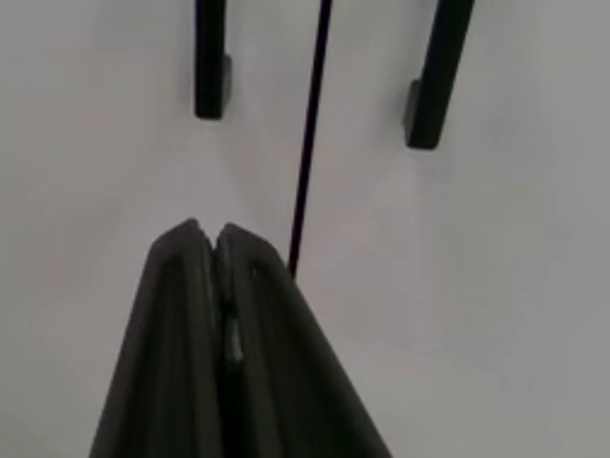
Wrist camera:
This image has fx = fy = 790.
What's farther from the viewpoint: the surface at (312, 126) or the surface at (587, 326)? The surface at (587, 326)
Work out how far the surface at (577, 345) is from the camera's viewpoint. ~0.380 metres
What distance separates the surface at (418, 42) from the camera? ~0.300 metres
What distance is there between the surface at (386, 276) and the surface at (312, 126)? ~0.081 metres
